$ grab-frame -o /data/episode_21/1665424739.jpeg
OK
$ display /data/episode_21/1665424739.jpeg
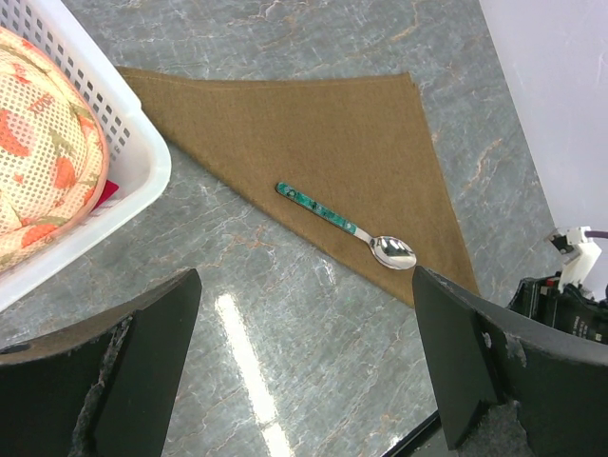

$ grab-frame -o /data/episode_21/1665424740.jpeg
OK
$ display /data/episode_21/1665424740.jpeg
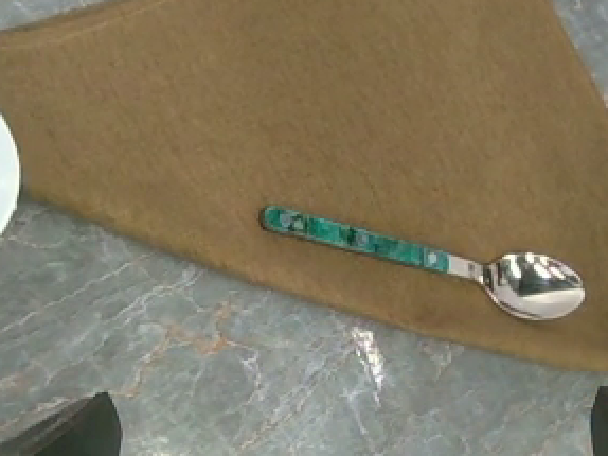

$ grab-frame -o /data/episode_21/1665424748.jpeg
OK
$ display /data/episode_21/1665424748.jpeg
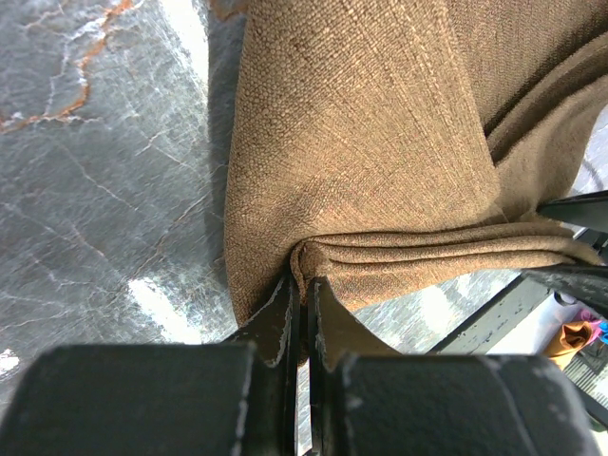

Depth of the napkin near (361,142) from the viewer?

about 5.1in

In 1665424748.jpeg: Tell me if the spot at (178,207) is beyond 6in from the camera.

no

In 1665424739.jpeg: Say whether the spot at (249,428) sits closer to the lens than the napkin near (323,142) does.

yes

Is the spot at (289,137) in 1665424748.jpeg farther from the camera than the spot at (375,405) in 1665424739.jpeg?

no

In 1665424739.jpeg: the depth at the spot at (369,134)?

about 20.8in

